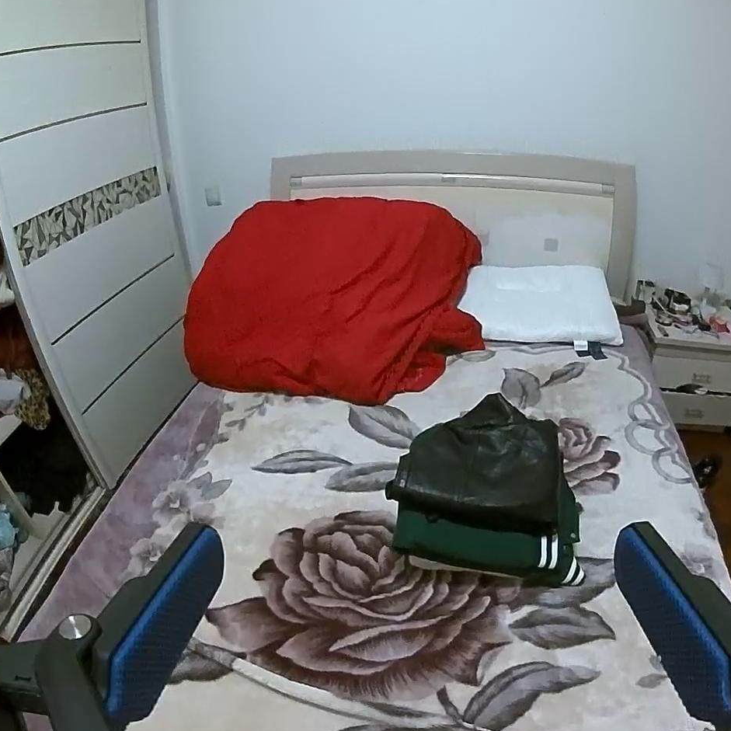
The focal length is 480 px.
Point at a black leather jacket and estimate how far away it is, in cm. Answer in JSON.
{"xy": [485, 461], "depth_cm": 83.4}
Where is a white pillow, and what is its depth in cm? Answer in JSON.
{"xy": [541, 304], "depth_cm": 155.4}
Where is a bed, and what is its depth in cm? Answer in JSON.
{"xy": [335, 712], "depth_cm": 60.0}
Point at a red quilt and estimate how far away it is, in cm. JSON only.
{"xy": [327, 301], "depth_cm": 134.4}
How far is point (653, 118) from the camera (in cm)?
142.1
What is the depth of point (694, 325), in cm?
160.1
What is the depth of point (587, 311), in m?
1.522
